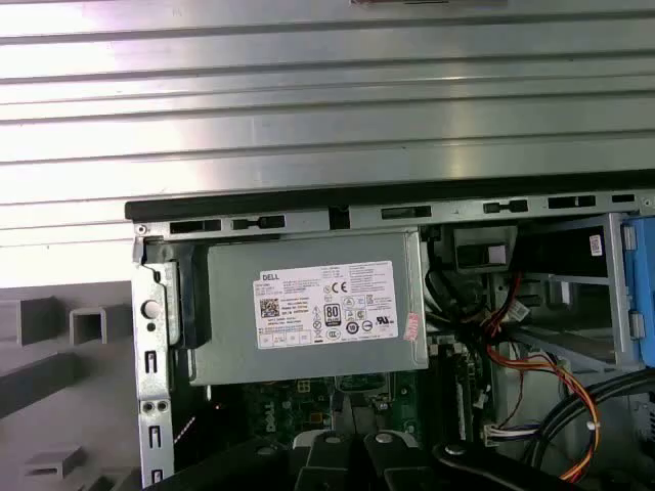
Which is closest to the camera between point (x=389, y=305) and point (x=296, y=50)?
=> Point (x=389, y=305).
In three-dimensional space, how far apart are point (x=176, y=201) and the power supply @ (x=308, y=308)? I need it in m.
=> 0.091m.
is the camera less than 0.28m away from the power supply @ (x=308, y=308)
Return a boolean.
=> True
